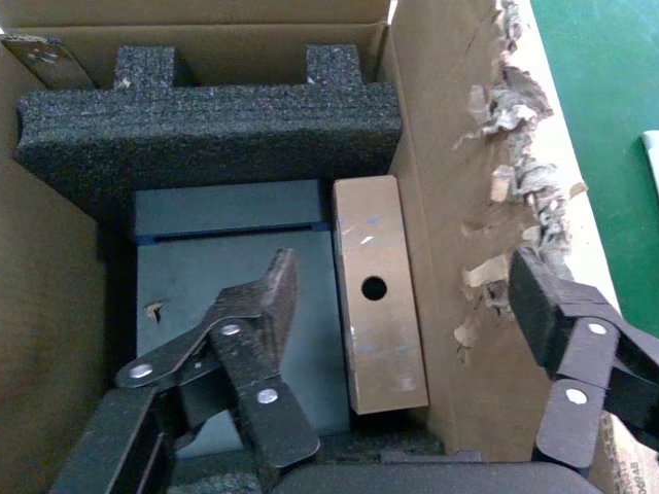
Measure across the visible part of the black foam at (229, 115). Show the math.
Real size ≈ 26.5 cm
Endpoints: (18, 160), (381, 83)
Size in the image = √((381 − 18)² + (160 − 83)²) = 371 px
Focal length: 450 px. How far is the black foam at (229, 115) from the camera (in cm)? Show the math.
Depth = focal length × real size ÷ size in the image = 450 × 26.5 ÷ 371 = 32.1 cm
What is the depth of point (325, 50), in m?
0.347
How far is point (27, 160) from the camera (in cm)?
31.4
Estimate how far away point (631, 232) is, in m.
1.185
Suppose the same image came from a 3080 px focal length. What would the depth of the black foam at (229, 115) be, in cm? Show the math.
Depth = focal length × real size ÷ size in the image = 3080 × 26.5 ÷ 371 = 220.0 cm
